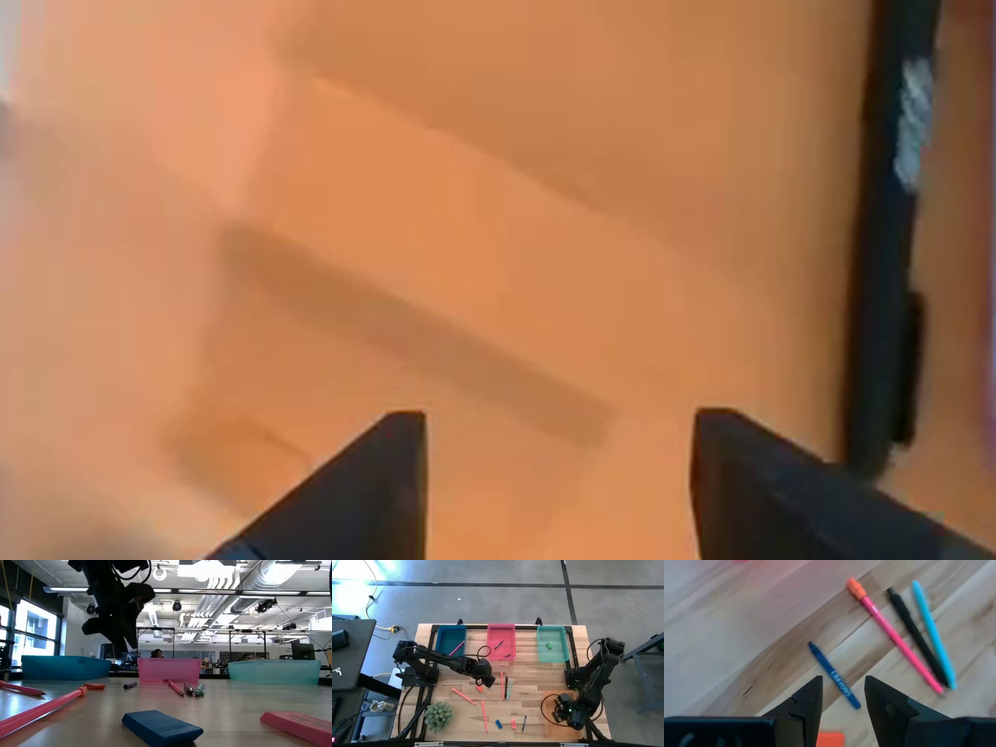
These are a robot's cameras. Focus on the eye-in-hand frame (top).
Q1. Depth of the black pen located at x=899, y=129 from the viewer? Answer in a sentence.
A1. The camera sees the black pen located at x=899, y=129 at a depth of 156mm.

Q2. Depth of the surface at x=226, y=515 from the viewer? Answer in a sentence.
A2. The camera sees the surface at x=226, y=515 at a depth of 229mm.

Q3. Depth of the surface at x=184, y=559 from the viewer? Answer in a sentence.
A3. The camera sees the surface at x=184, y=559 at a depth of 238mm.

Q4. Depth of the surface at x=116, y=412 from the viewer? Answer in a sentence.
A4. The camera sees the surface at x=116, y=412 at a depth of 225mm.

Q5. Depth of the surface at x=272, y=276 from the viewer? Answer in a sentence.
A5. The camera sees the surface at x=272, y=276 at a depth of 201mm.

